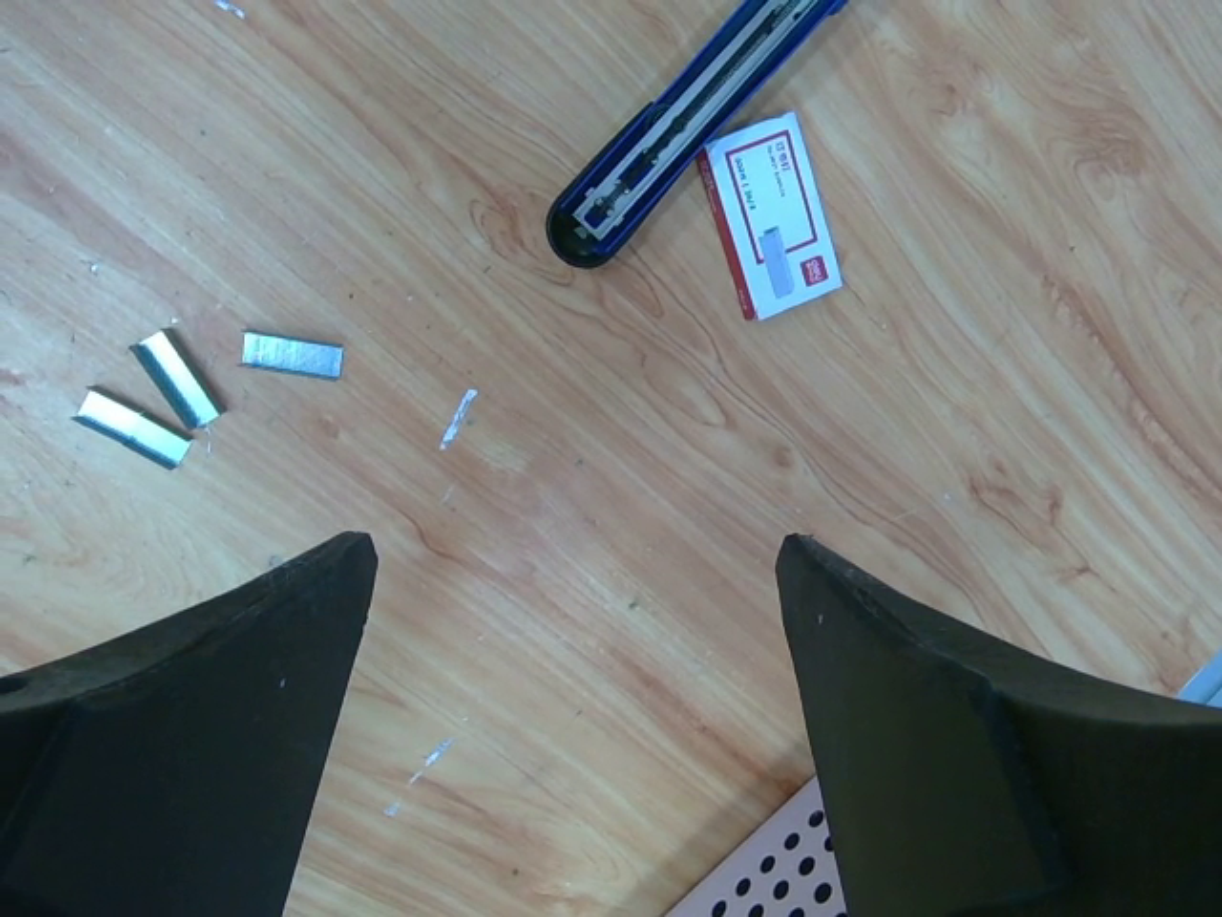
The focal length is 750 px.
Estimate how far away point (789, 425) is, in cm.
31.3
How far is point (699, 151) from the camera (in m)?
0.275
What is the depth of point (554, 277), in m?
0.283
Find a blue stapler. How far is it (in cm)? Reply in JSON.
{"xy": [621, 186], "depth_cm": 25.4}
